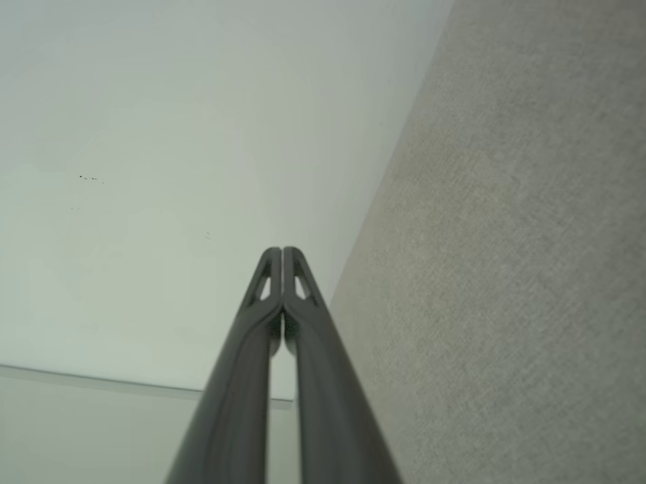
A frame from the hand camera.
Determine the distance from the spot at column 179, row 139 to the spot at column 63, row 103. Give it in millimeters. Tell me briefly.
Approximately 212 millimeters.
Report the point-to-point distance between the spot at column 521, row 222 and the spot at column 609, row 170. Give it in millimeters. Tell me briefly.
My estimate is 46 millimeters.
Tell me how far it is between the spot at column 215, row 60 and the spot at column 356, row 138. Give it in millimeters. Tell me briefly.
roughly 277 millimeters
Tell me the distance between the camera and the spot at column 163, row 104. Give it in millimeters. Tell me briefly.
It's roughly 541 millimeters from the lens.
